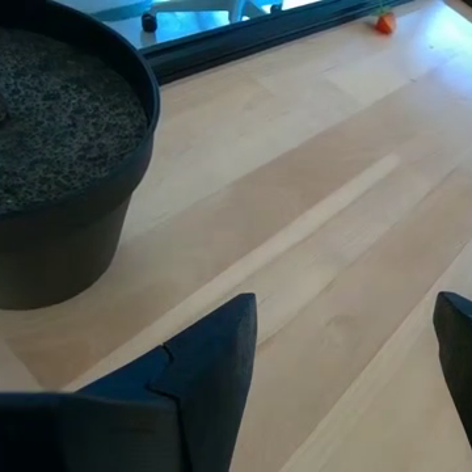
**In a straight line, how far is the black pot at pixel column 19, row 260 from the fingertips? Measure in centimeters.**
12.0 cm

